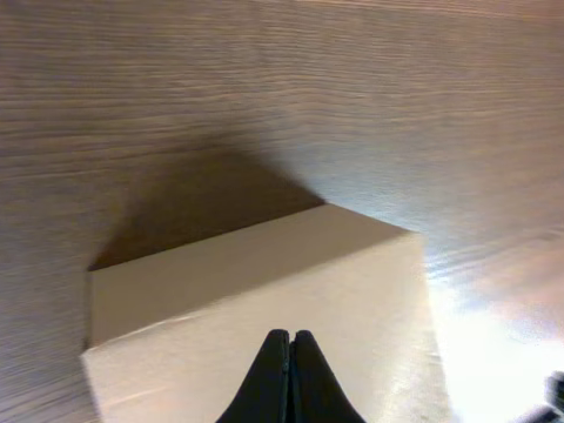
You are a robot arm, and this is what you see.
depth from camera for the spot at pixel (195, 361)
195mm

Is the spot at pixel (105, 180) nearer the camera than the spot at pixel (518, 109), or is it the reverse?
the spot at pixel (105, 180)

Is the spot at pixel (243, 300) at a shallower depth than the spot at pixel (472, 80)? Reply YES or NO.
YES

